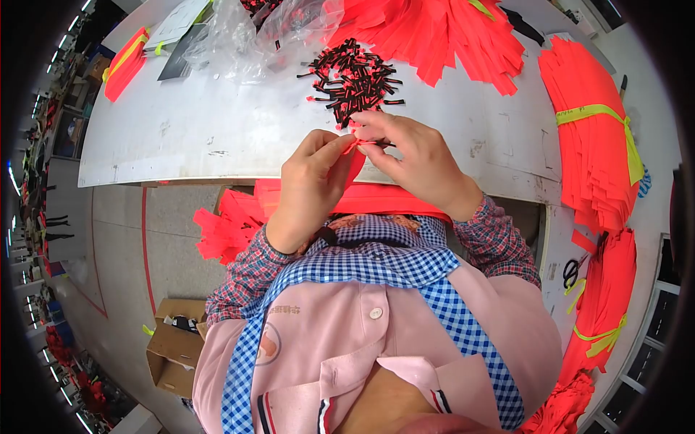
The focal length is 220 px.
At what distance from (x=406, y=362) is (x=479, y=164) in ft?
1.649

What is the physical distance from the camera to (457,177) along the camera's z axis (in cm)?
21.2

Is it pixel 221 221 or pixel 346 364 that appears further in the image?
pixel 221 221

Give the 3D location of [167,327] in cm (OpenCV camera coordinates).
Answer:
(-103.6, 61.5, 84.4)

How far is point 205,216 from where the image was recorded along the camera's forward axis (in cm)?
92.5

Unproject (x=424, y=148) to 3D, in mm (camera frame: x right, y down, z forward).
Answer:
(68, -64, 184)

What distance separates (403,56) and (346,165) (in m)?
0.428

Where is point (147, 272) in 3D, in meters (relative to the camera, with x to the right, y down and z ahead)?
(-1.671, 0.440, 1.241)

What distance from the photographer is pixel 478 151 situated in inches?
18.26

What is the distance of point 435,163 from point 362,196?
0.300m

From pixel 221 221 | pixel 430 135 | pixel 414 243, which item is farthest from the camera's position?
pixel 221 221

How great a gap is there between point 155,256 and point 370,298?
1.781 m

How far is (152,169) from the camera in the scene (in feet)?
1.557

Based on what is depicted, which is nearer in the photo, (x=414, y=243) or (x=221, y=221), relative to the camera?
(x=414, y=243)

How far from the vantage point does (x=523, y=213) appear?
101.6cm

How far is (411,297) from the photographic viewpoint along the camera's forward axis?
7.81 inches

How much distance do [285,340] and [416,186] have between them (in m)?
0.193

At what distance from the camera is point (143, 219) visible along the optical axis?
1.225 m

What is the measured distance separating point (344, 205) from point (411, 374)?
0.408 metres

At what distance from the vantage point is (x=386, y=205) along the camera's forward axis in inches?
18.59

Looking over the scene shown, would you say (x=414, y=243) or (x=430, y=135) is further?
(x=414, y=243)

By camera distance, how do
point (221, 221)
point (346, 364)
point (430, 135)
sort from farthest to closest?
point (221, 221) > point (430, 135) > point (346, 364)

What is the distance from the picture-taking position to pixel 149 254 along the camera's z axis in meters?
1.190
